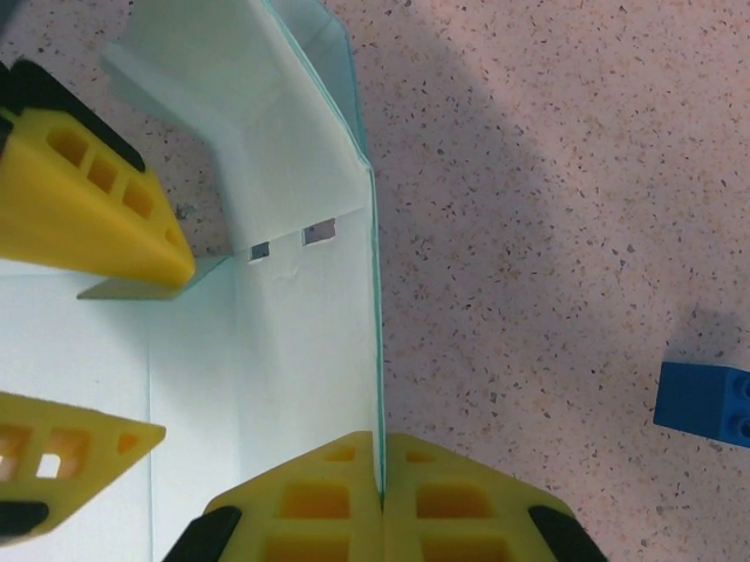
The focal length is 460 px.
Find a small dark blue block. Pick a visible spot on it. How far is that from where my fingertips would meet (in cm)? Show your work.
Where the fingertips would meet: pixel (383, 456), depth ≈ 9.3 cm
Small dark blue block: pixel (701, 398), depth ≈ 20.2 cm
Ahead = object depth − fingertip depth = 20.2 − 9.3 = 10.9 cm
Right of the fingertips ≈ 14.3 cm
Down from the fingertips ≈ 1.6 cm
Straight-line distance = √(ahead² + right² + down²) = √(10.9² + 14.3² + 1.6²) = 18.1 cm
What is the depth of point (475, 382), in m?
0.217
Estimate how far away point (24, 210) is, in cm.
12.2
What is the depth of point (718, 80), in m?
0.254
